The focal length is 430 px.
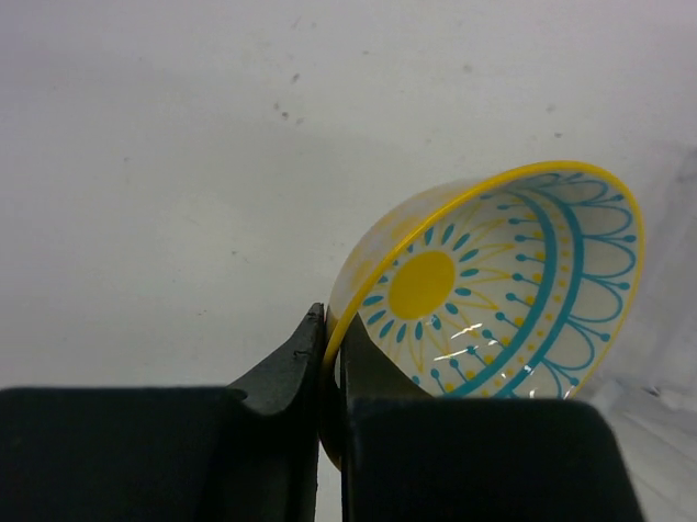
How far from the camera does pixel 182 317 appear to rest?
1.181 ft

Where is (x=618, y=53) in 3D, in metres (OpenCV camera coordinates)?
(0.270, -0.208, 0.420)

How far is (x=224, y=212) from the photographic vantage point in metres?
0.371

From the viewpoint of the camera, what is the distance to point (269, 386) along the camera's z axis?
82mm

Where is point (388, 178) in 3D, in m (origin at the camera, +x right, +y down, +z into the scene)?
(0.036, -0.075, 0.387)

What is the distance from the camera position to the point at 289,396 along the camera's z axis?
0.076m

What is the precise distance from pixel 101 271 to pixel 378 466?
0.387m

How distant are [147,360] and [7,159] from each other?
20.6cm

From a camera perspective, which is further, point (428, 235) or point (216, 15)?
point (216, 15)

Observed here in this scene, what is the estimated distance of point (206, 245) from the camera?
367 millimetres

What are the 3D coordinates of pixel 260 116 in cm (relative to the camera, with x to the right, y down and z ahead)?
(-7.8, -12.8, 38.1)

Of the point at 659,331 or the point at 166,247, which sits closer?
the point at 166,247

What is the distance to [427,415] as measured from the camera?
0.111 ft

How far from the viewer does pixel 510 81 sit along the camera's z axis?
1.333ft

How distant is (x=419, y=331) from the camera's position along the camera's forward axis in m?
0.178

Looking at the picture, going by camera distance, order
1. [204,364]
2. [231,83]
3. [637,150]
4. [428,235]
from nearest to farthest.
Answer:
1. [428,235]
2. [204,364]
3. [231,83]
4. [637,150]

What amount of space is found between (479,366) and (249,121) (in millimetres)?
297

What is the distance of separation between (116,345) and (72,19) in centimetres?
28.6

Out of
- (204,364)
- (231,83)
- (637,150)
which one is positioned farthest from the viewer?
(637,150)

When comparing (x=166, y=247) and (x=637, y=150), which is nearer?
(x=166, y=247)

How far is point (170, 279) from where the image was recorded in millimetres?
362

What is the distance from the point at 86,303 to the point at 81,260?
0.036 m

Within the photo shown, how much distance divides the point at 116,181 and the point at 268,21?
19.7 cm
